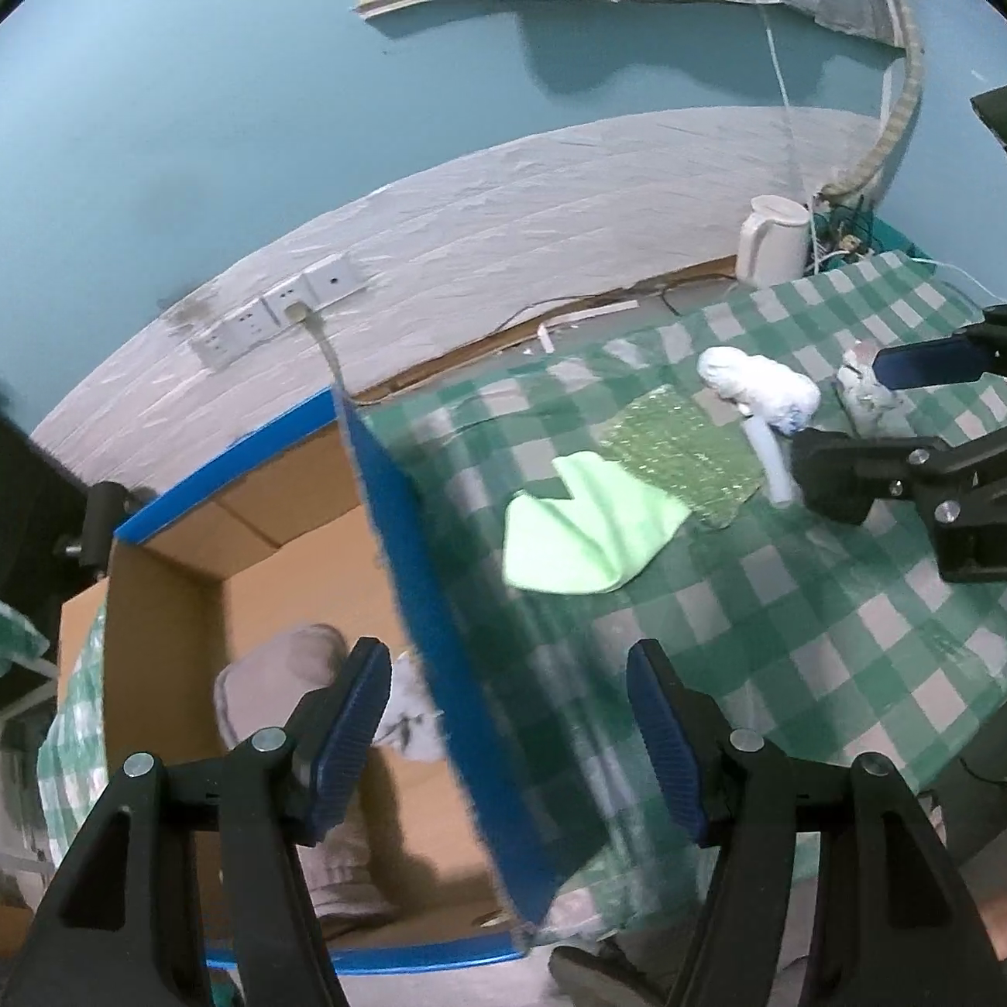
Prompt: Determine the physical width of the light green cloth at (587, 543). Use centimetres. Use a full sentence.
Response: Side to side, the width of the light green cloth at (587, 543) is about 8.6 centimetres.

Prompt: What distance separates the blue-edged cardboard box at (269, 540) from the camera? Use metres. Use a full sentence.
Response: The range from the camera to the blue-edged cardboard box at (269, 540) is 0.353 metres.

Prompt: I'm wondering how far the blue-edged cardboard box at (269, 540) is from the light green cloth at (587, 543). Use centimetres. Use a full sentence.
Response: distance from the light green cloth at (587, 543) to the blue-edged cardboard box at (269, 540) is roughly 25.3 centimetres

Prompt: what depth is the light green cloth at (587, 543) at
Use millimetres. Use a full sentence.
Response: The light green cloth at (587, 543) has a depth from the camera of 273 millimetres.

